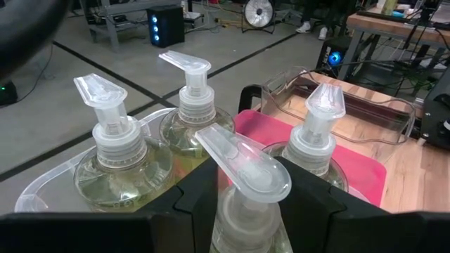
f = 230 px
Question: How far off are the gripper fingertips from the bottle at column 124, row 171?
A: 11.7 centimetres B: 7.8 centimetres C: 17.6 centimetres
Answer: B

